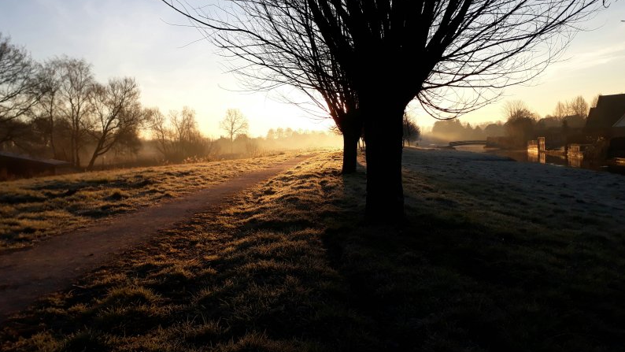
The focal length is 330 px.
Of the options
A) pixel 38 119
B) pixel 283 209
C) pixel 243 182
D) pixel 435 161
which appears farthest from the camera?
pixel 38 119

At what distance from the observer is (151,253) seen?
6.03 meters

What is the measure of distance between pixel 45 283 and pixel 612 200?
19.2 m

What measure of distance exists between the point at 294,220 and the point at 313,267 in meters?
2.68

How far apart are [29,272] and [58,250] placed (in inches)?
44.4

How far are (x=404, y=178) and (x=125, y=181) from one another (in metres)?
11.8

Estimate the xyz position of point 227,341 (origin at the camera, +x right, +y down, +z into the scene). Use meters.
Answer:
(-0.80, 1.56, 3.13)

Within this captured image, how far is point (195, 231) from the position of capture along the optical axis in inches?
295

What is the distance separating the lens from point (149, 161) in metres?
47.2

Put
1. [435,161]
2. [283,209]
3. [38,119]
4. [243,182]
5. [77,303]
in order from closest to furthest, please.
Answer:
[77,303] < [283,209] < [243,182] < [435,161] < [38,119]

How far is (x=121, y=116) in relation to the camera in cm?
4436

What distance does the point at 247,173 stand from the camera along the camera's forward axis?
1874cm

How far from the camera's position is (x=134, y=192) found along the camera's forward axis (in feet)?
38.8

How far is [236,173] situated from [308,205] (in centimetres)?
1059

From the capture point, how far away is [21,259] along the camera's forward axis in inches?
220

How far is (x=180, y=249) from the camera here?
628 centimetres

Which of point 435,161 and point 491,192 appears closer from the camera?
point 491,192

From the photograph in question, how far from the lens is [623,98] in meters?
53.8

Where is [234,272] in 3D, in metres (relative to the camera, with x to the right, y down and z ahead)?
(-1.13, 1.40, 4.79)

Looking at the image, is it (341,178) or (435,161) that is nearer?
(341,178)

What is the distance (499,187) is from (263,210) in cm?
1226

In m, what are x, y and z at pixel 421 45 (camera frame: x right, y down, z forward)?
(1.90, -2.29, 5.81)

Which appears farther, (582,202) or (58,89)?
(58,89)
